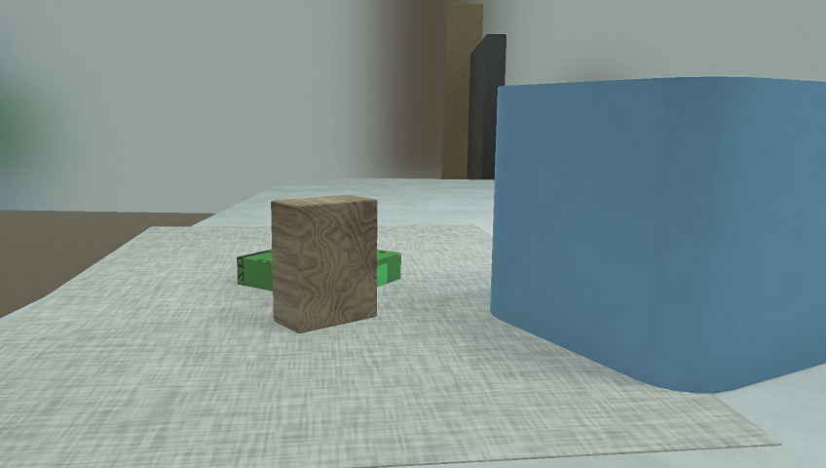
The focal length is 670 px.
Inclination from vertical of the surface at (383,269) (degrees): 0°
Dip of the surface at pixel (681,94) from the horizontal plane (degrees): 90°
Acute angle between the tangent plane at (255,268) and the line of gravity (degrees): 0°
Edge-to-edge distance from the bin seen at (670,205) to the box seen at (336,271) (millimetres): 80 mm
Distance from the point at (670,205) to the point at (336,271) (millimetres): 206 mm
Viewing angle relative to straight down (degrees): 80°
